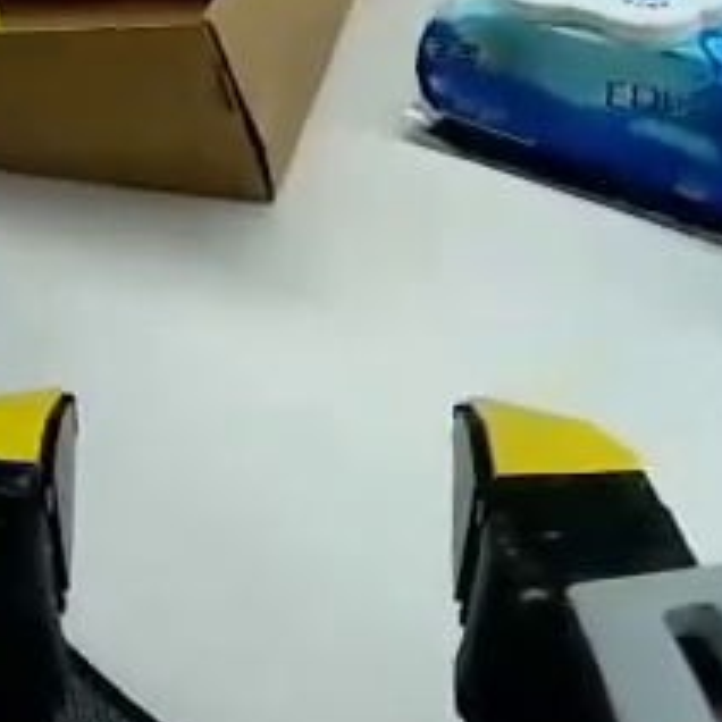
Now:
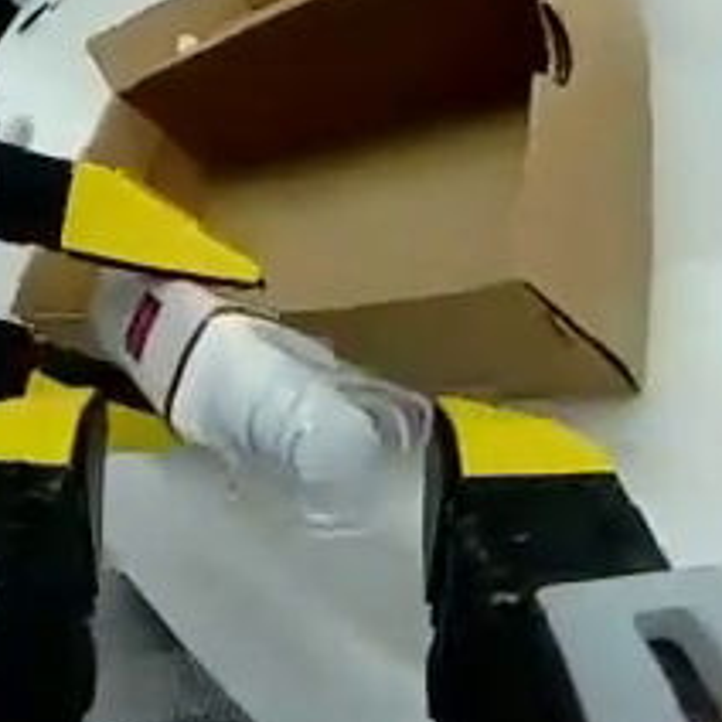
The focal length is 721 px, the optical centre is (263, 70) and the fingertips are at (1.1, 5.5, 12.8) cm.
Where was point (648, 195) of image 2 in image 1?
[319, 74]
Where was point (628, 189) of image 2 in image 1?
[304, 50]
